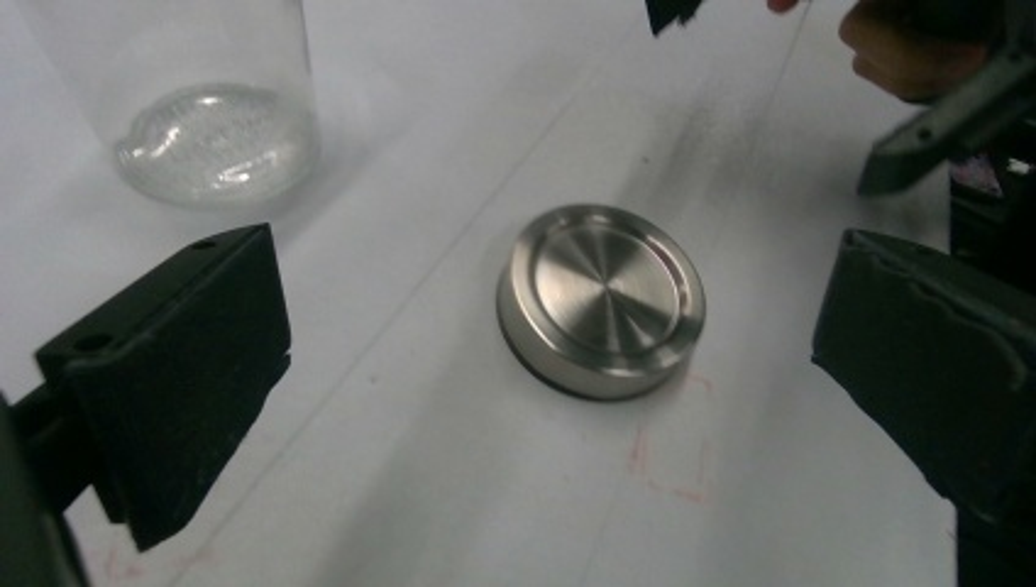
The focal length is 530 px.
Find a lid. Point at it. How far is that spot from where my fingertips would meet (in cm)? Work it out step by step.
Where the fingertips would meet: at (541, 270), depth ≈ 10.8 cm
Lid: at (604, 299), depth ≈ 18.2 cm
Forward = object depth - fingertip depth = 18.2 - 10.8 = 7.4 cm
Right of the fingertips ≈ 2.5 cm
Down from the fingertips ≈ 0.7 cm
Total distance = √(forward² + right² + down²) = √(7.4² + 2.5² + 0.7²) = 7.8 cm
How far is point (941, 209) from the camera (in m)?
0.281
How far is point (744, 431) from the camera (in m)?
0.184
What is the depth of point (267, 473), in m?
0.149
